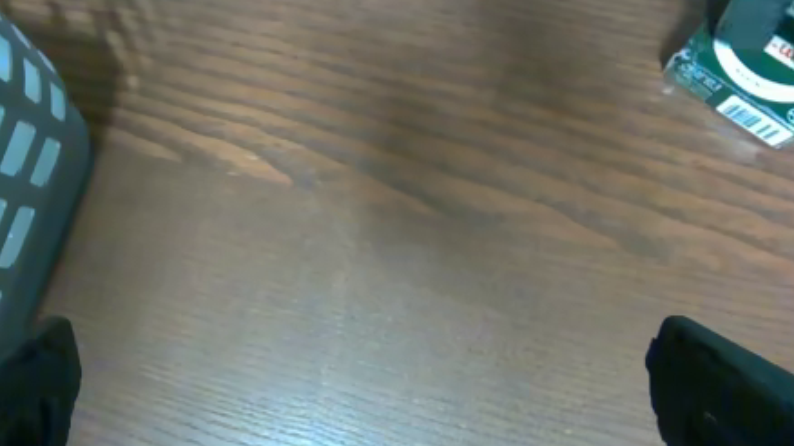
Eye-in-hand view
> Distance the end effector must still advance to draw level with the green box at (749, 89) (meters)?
0.183 m.
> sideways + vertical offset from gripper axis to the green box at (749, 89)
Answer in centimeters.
18.0 cm to the right; 2.3 cm down.
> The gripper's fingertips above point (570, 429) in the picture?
Yes.
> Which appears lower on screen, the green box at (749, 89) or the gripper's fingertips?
The gripper's fingertips.
